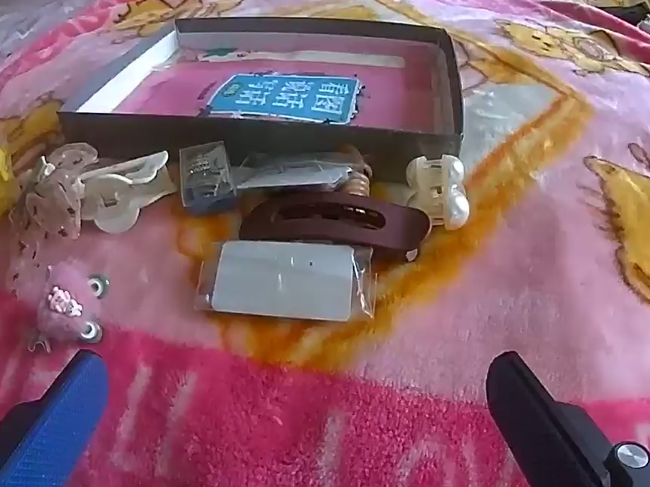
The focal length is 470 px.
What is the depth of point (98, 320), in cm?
22.6
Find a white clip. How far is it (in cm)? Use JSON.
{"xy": [125, 188], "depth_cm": 26.8}
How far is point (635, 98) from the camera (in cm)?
39.4
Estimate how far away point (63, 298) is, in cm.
20.4
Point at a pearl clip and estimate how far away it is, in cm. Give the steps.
Pixel: (443, 188)
Opposite edges: (438, 158), (438, 226)
Size in pixels = 226 - 158 = 68 px
True size: about 3.8 cm
Depth = focal length * true size / size in pixels = 470 * 3.8 / 68 = 26.3 cm
